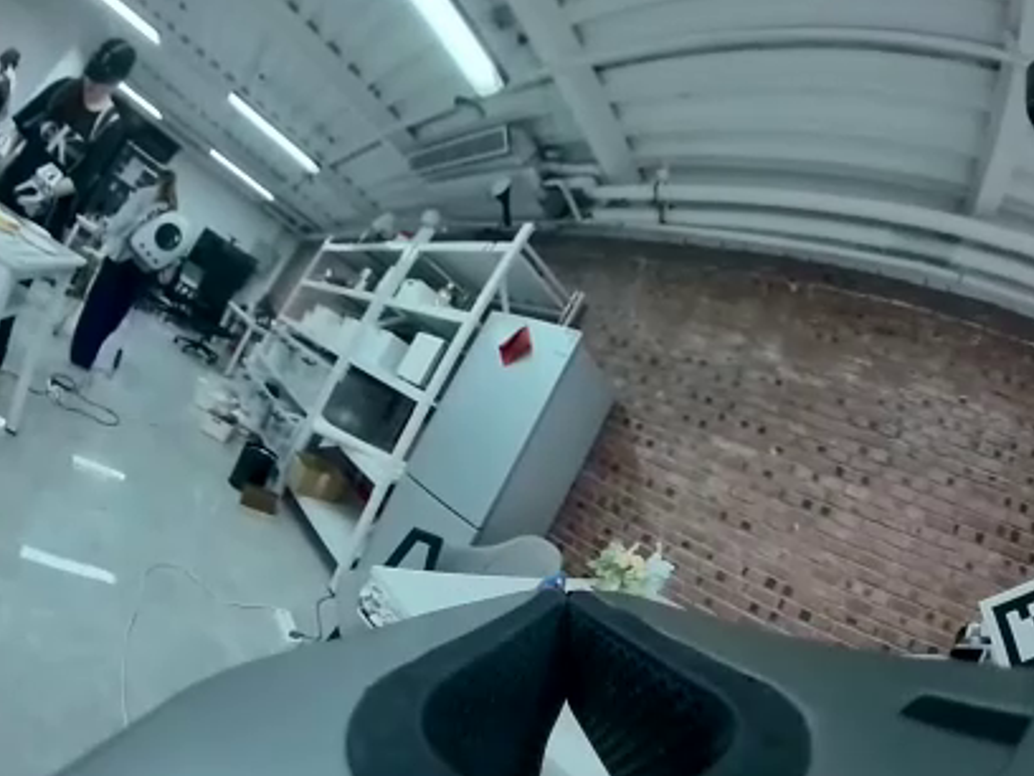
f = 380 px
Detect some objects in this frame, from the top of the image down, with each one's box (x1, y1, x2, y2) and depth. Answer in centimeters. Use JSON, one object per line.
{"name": "white metal shelf", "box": [271, 223, 580, 588], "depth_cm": 213.9}
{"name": "white refrigerator", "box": [365, 312, 613, 566], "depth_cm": 144.3}
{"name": "cardboard box", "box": [289, 454, 350, 502], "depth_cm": 192.9}
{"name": "white flower bouquet", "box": [588, 540, 674, 596], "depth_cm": 108.1}

